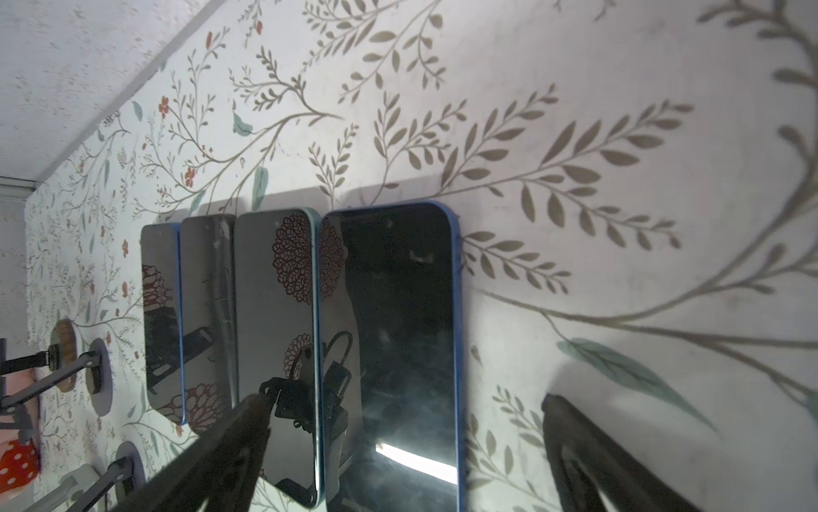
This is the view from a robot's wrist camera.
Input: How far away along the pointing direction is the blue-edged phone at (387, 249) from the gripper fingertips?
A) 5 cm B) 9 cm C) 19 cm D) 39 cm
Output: A
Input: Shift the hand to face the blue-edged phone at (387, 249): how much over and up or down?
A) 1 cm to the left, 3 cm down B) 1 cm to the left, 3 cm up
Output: B
